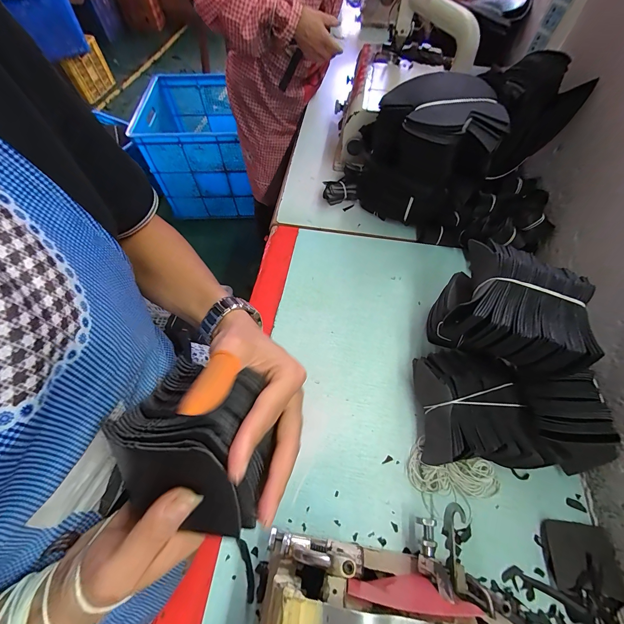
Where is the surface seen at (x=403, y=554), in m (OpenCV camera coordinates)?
(0.115, 0.304, 0.367)

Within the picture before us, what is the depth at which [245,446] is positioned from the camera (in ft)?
0.571

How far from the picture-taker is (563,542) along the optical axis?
38.6cm

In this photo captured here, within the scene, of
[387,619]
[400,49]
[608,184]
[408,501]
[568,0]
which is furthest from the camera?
[400,49]

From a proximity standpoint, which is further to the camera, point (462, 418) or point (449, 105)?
point (449, 105)

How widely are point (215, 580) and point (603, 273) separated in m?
0.761

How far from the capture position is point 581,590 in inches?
14.31

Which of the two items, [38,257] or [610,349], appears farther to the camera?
[610,349]

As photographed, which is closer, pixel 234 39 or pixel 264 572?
pixel 264 572

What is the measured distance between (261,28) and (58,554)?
1019 millimetres

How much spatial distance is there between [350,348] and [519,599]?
14.72 inches

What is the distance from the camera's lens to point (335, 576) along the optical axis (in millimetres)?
267

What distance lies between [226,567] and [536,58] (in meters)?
0.979

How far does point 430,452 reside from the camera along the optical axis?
39.6cm

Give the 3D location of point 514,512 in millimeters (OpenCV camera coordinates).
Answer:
(279, 276, 403)

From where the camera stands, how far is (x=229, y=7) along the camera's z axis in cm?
67.5

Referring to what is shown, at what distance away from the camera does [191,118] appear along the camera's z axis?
6.208 feet

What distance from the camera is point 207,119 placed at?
6.299ft

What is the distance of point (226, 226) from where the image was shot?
5.713ft

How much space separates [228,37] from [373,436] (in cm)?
95.7

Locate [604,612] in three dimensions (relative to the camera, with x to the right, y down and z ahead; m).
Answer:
(0.356, 0.365, 0.356)

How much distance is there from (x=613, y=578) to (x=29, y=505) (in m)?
0.623

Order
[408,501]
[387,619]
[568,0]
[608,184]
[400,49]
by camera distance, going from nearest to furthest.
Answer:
1. [387,619]
2. [408,501]
3. [608,184]
4. [568,0]
5. [400,49]
